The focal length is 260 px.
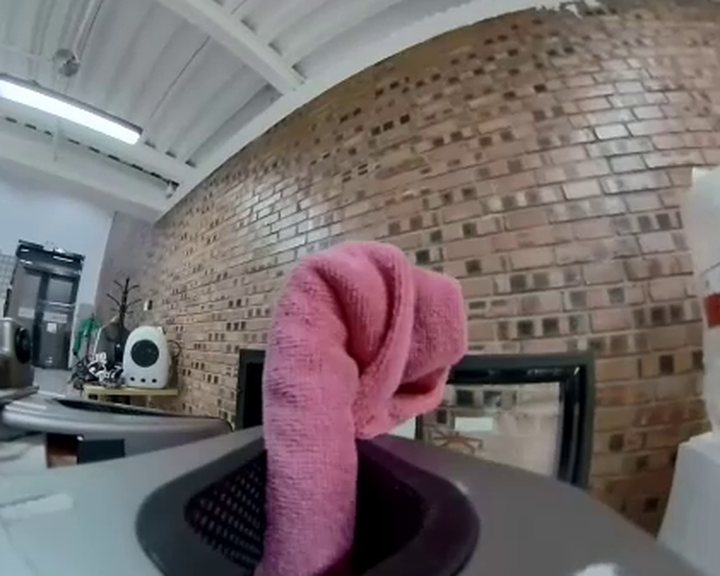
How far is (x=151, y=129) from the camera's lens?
5.467 feet

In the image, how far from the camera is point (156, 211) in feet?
7.438

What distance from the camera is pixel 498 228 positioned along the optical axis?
0.725 meters

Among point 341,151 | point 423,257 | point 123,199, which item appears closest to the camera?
point 423,257

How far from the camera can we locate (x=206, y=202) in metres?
1.725

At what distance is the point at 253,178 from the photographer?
1421mm

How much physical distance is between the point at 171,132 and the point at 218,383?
2245 mm

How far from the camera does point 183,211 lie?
194.9cm

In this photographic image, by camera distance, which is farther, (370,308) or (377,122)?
(377,122)

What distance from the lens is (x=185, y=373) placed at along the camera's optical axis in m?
1.401

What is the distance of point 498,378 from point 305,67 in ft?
6.750

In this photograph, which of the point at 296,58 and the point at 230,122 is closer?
the point at 296,58

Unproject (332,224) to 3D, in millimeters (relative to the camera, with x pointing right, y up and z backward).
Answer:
(-107, 257, -1030)

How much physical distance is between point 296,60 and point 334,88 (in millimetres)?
534

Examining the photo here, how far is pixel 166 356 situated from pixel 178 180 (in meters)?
1.916

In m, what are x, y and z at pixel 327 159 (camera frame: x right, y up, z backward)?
(-0.137, 0.597, -1.129)

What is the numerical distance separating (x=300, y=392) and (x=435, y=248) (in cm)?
79.2

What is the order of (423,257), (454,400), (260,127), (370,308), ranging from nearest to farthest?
1. (370,308)
2. (454,400)
3. (423,257)
4. (260,127)

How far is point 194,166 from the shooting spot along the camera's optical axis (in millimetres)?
2165

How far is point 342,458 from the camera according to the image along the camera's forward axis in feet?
0.227

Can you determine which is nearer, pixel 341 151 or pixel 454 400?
pixel 454 400

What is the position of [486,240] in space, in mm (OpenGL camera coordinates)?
(371, 140, -735)

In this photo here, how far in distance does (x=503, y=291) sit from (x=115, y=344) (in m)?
3.098
